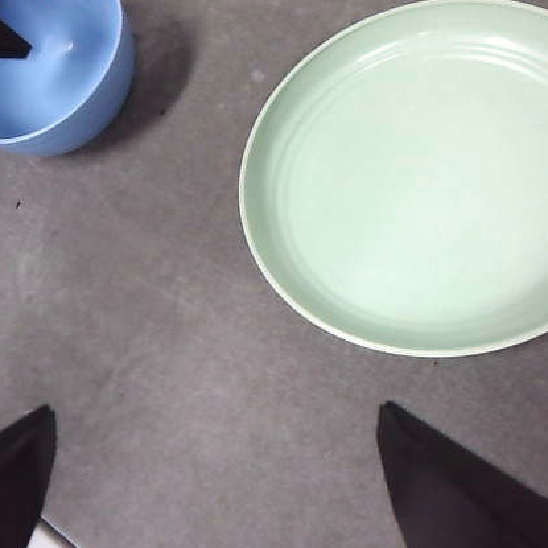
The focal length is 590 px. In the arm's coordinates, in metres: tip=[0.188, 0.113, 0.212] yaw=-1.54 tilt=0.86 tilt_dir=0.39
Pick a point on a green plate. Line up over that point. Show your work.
Green plate: pixel (436, 164)
Where the gripper would land: (369, 496)
Gap right in the picture ≈ 0.054 m
Gap up in the picture ≈ 0.169 m
Picture right, in the arm's axes = (cos(yaw), sin(yaw)) = (cos(-1.54), sin(-1.54)) = (0.031, -1.000)
Picture up, in the arm's axes = (-sin(yaw), cos(yaw)) = (1.000, 0.031)
Move = gap right × picture right + gap up × picture up = 0.054 × (0.031, -1.000) + 0.169 × (1.000, 0.031) = (0.171, -0.049) m
New position = tip + move = (0.188, 0.113) + (0.171, -0.049) = (0.359, 0.064) m
Length of the move = √(0.171² + (-0.049)²) = 0.178 m
Lined up already (within 0.02 m)? 0.178 ≥ 0.02, so no
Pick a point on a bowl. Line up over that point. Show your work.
Bowl: pixel (42, 103)
Where the gripper would land: (369, 496)
Gap right in the picture ≈ -0.206 m
Gap up in the picture ≈ 0.275 m
Picture right, in the arm's axes = (cos(yaw), sin(yaw)) = (cos(-1.54), sin(-1.54)) = (0.031, -1.000)
Picture up, in the arm's axes = (-sin(yaw), cos(yaw)) = (1.000, 0.031)
Move = gap right × picture right + gap up × picture up = -0.206 × (0.031, -1.000) + 0.275 × (1.000, 0.031) = (0.269, 0.215) m
New position = tip + move = (0.188, 0.113) + (0.269, 0.215) = (0.457, 0.328) m
Length of the move = √(0.269² + 0.215²) = 0.344 m
Lined up already (within 0.02 m)? 0.344 ≥ 0.02, so no
